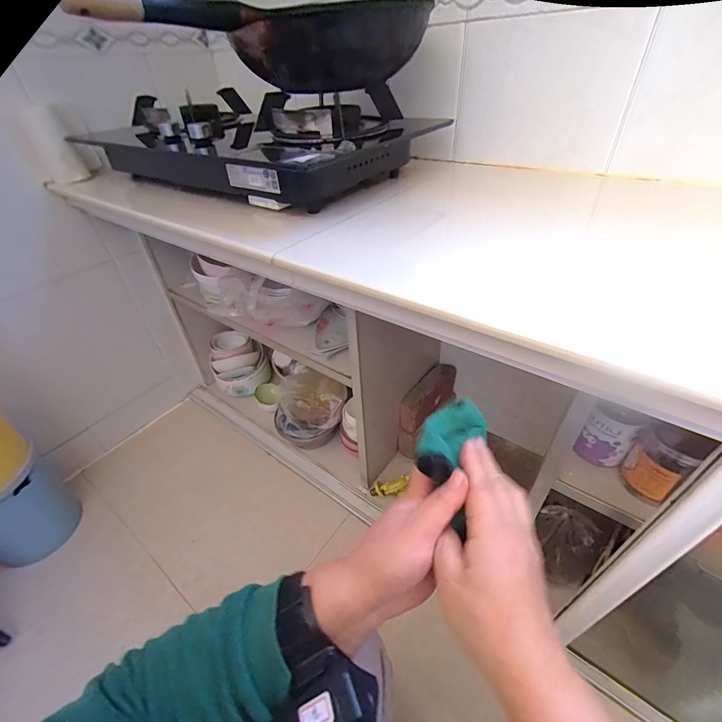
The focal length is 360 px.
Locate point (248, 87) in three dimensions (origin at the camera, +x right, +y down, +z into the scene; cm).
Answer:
(-37.8, -91.4, 120.7)

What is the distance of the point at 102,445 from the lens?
3.494 feet

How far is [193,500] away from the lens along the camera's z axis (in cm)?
101.8

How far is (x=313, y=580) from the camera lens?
264 mm

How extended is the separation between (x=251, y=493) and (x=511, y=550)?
3.088 ft

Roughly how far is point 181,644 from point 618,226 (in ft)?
2.83

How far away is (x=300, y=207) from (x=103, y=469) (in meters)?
0.95

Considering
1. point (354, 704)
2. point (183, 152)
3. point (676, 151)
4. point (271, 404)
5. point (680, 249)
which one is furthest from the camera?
point (271, 404)

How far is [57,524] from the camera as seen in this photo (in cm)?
88.7

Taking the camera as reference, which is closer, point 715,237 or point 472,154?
point 715,237

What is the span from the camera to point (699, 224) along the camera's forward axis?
61.3 centimetres

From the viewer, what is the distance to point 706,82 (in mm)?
522

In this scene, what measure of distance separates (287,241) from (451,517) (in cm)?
53.9

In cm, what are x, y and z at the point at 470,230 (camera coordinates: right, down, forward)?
(23.1, -27.5, 76.1)

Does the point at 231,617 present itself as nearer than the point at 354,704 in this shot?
No

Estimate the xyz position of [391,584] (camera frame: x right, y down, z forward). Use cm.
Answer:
(2.1, 15.5, 25.0)

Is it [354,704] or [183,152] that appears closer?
[354,704]

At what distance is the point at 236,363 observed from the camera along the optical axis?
1219 mm

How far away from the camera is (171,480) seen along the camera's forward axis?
3.434 feet

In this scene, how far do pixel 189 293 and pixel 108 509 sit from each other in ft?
2.12

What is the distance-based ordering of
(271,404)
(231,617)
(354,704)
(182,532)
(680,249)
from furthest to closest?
(271,404)
(182,532)
(680,249)
(231,617)
(354,704)

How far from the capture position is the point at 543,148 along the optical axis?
67.2 cm

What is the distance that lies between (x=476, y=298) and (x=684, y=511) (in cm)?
55.0
